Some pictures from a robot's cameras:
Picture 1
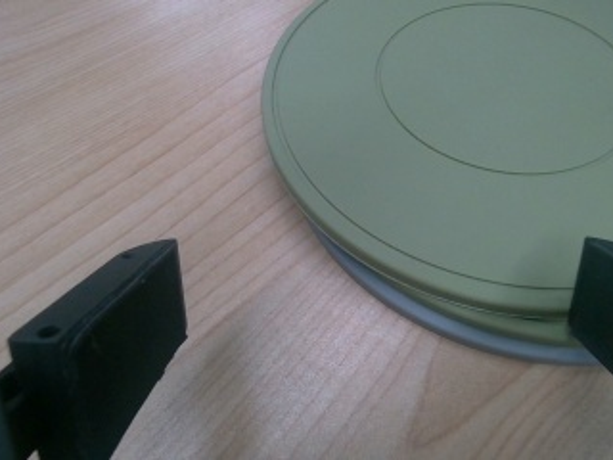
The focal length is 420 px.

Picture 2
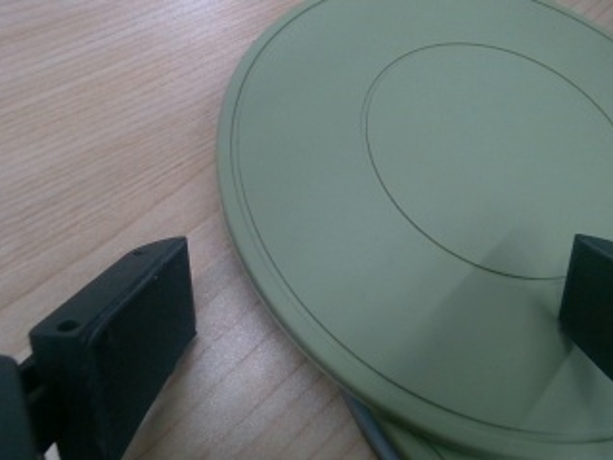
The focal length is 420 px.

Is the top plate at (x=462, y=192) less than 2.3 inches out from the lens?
No
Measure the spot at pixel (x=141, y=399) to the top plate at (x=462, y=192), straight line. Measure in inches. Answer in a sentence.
It comes to 3.5 inches.
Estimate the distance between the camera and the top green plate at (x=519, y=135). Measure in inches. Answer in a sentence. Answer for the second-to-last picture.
It's about 4.4 inches away.
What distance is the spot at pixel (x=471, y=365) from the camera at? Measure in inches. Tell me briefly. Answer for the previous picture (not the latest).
Depth: 4.1 inches.
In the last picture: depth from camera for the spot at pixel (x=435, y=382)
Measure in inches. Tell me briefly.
Roughly 3.4 inches.
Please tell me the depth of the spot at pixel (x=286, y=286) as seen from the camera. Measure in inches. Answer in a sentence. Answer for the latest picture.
The camera is 3.7 inches from the spot at pixel (x=286, y=286).
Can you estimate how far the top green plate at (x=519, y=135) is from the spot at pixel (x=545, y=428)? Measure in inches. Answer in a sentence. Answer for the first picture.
They're about 2.9 inches apart.
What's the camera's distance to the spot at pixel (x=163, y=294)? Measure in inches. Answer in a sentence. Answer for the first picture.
It's roughly 3.1 inches from the lens.
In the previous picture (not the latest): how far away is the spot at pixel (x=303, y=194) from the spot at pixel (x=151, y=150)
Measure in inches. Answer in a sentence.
They're about 2.9 inches apart.
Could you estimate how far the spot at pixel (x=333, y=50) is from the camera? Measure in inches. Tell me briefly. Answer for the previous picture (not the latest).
5.6 inches, roughly.
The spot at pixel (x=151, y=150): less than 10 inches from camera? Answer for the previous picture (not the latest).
Yes
